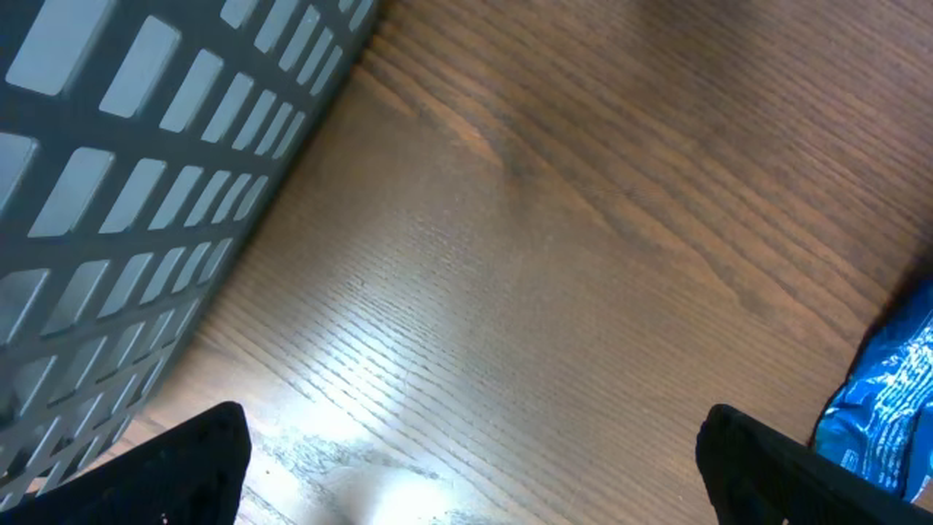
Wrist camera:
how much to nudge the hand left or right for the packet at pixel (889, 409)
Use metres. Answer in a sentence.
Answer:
The left/right gap between the gripper fingers and the packet at pixel (889, 409) measures 0.244 m right.
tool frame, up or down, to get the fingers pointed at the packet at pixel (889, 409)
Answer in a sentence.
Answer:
In the end effector's frame, pointing straight at the packet at pixel (889, 409) requires the gripper to move down.
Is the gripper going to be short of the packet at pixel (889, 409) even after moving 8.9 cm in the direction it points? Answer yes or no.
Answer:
Yes
